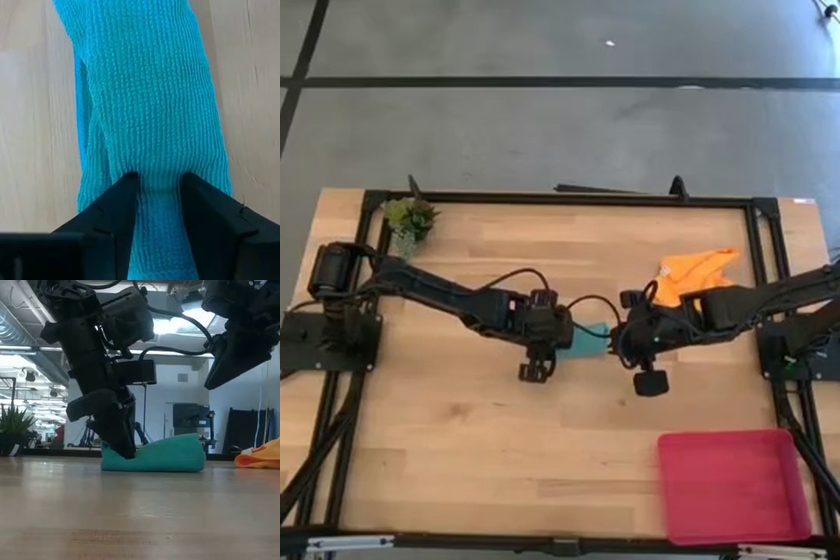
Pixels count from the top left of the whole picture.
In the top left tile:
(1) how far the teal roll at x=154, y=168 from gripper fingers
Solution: 11 mm
